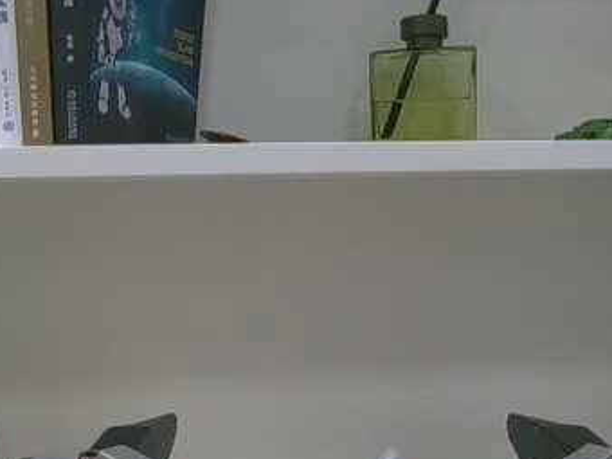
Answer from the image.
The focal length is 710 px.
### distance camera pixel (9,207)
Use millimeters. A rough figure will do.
639 millimeters

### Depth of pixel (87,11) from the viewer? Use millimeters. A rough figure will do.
456 millimeters

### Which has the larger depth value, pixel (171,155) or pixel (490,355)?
pixel (490,355)

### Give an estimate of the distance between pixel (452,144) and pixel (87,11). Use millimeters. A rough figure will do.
244 millimeters

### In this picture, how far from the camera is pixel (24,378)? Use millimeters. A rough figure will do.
650 millimeters

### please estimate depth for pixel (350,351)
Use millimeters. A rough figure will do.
676 millimeters

